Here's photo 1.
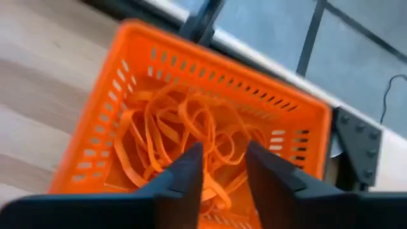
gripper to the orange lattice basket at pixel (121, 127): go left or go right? left
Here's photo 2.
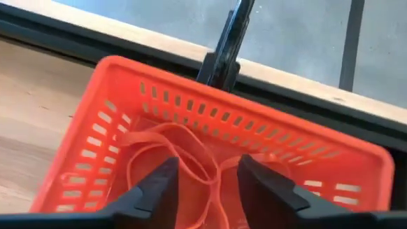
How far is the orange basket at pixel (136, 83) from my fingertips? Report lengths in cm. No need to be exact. I estimate 6 cm.
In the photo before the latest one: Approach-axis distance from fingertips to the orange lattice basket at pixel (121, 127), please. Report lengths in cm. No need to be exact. 3 cm along the approach axis.
